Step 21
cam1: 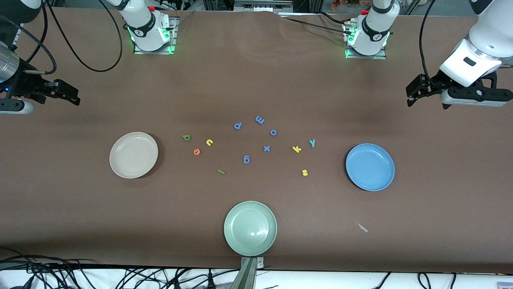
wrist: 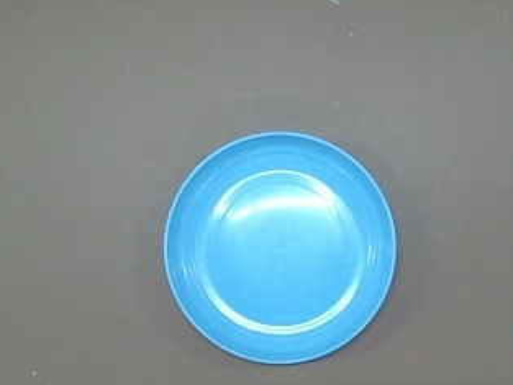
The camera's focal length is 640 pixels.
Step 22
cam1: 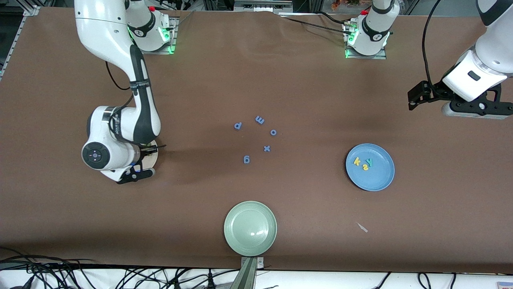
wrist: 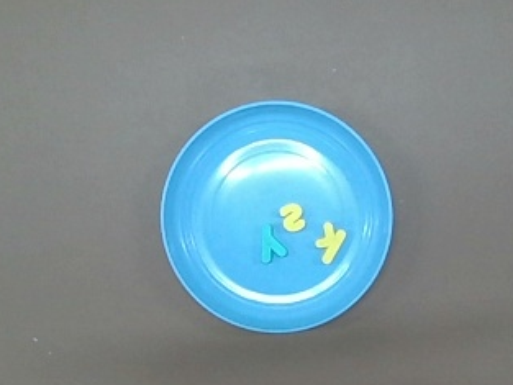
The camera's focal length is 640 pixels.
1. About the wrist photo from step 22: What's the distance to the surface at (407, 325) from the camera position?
55.8 centimeters.
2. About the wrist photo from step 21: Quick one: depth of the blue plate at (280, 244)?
55.4 centimeters.
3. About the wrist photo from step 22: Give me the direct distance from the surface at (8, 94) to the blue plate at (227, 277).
25.4 centimeters.
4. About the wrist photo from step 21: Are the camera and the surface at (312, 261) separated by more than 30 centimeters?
Yes.
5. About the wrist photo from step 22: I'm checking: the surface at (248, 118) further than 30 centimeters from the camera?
Yes.
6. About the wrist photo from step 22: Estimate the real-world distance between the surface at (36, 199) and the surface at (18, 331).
12.4 centimeters.
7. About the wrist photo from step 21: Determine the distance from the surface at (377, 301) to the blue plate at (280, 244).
9.7 centimeters.
